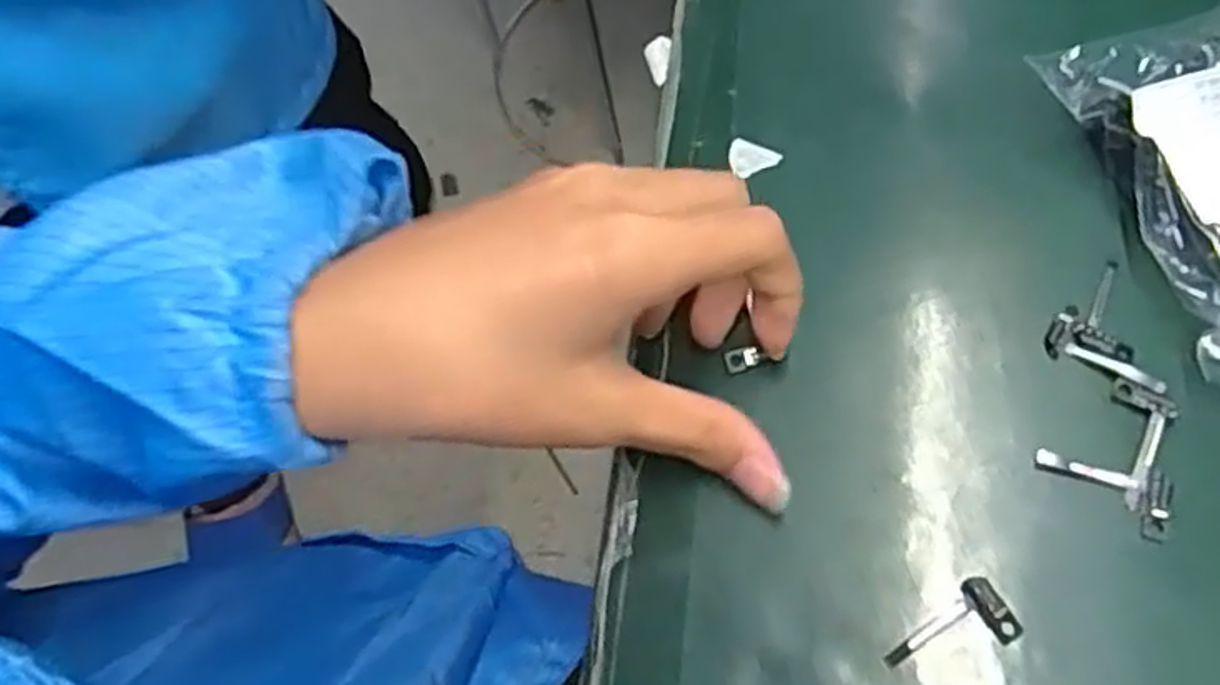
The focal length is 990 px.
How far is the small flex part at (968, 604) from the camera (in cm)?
26.1
